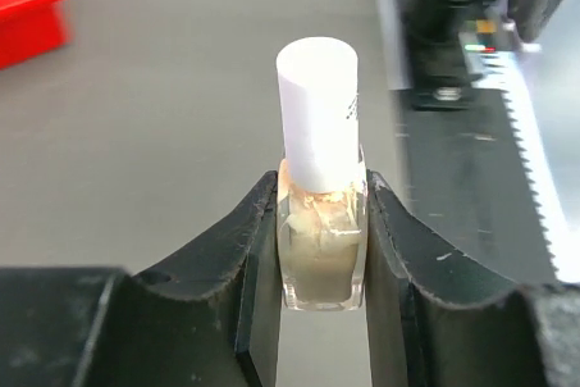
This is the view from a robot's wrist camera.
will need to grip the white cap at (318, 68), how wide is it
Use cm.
1.4 centimeters
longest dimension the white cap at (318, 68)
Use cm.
3.3 centimeters
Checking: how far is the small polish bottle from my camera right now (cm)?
10.5 centimeters
